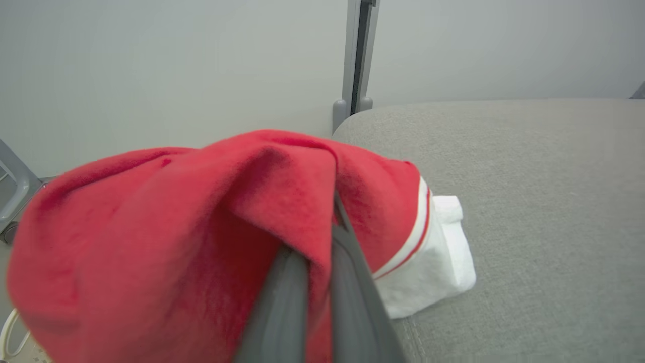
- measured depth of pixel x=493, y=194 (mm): 259
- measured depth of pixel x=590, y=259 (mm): 201
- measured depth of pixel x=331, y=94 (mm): 679
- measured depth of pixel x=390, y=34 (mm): 595
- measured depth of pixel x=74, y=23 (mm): 470
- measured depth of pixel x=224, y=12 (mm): 510
